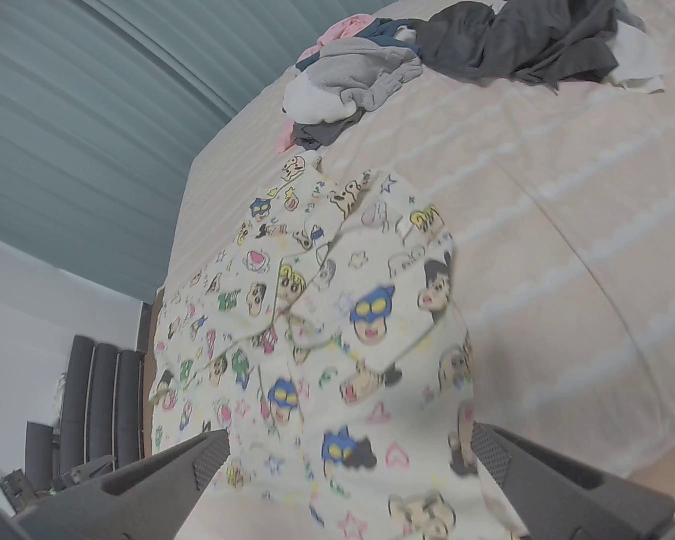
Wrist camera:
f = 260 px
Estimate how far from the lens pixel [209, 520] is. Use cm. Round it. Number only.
23
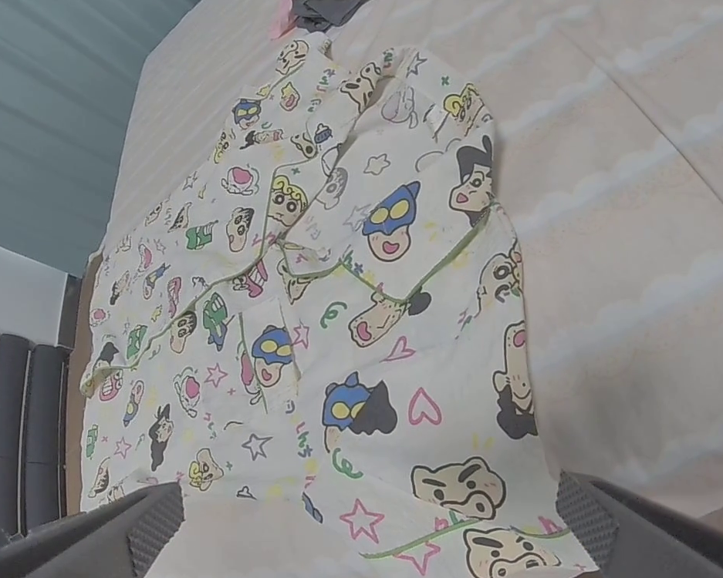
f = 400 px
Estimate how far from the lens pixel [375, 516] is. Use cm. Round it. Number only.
22
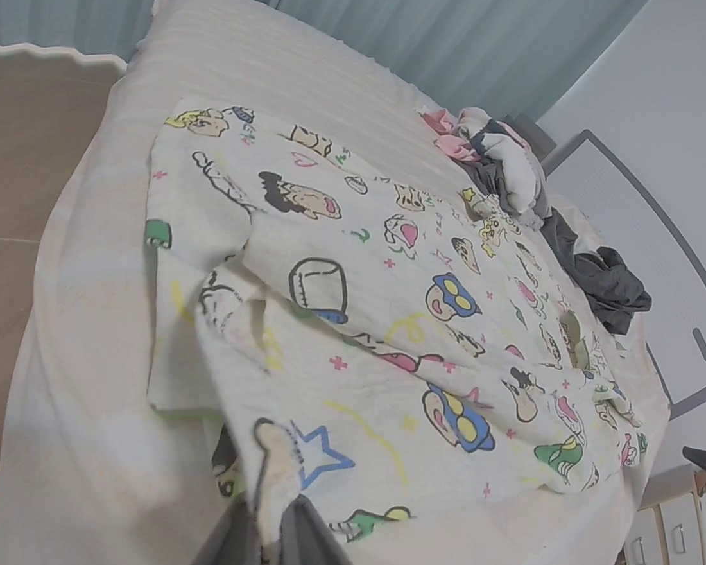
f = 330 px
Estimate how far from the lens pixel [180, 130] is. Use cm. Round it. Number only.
20
